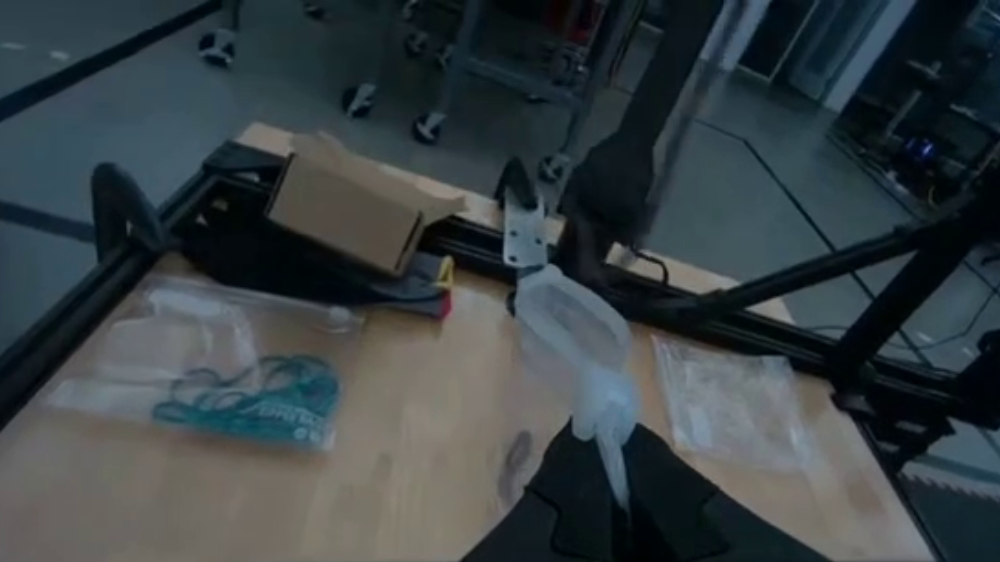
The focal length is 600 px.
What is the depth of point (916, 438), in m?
0.792
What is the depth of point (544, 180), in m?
2.752
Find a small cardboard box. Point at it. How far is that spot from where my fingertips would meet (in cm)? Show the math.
Where the fingertips would meet: at (606, 438), depth ≈ 11.0 cm
Small cardboard box: at (350, 204), depth ≈ 44.2 cm
Ahead = object depth − fingertip depth = 44.2 − 11.0 = 33.2 cm
Right of the fingertips ≈ -16.0 cm
Down from the fingertips ≈ -11.7 cm
Total distance = √(ahead² + right² + down²) = √(33.2² + (-16.0)² + (-11.7)²) = 38.7 cm
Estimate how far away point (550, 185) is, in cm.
273.4
